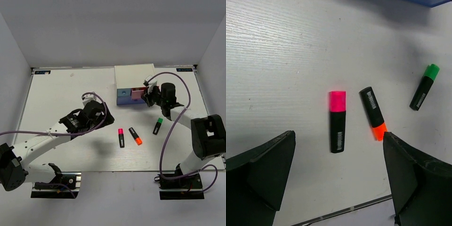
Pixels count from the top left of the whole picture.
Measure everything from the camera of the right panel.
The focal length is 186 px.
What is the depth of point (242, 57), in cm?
23.4
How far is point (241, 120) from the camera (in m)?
0.246
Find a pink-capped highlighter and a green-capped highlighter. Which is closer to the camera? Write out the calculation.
Pink-capped highlighter: at (337, 121), depth ≈ 30.2 cm
Green-capped highlighter: at (423, 87), depth ≈ 39.1 cm
Depths: 30.2 < 39.1
Answer: pink-capped highlighter
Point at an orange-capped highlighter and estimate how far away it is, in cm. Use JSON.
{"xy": [373, 113], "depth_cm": 33.5}
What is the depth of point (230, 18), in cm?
22.1
